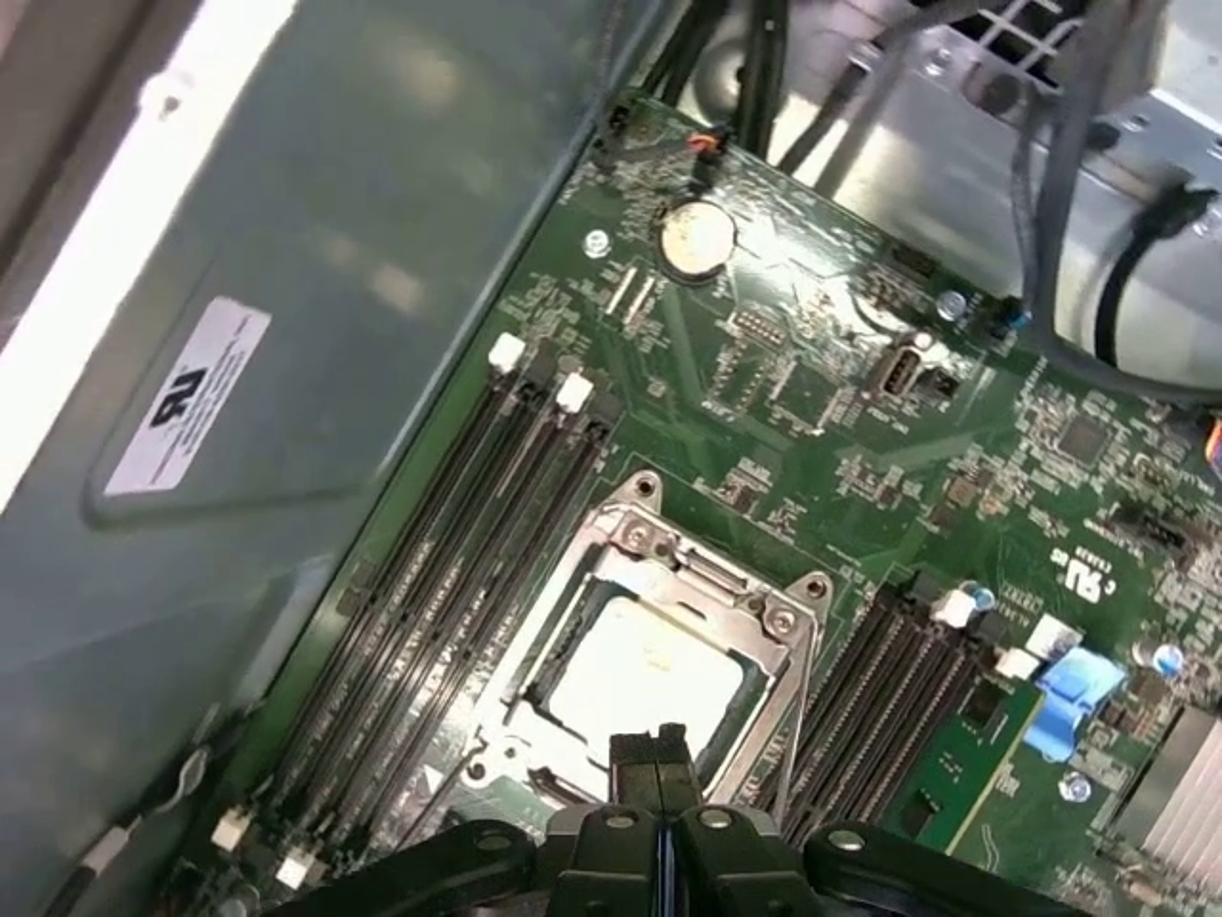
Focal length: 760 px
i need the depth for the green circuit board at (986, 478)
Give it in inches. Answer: Maybe 8.3 in.
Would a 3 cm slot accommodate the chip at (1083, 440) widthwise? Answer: Yep.
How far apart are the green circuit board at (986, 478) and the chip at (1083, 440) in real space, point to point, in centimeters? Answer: Looks like 3.0 cm.
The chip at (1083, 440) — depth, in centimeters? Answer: 21.2 cm.
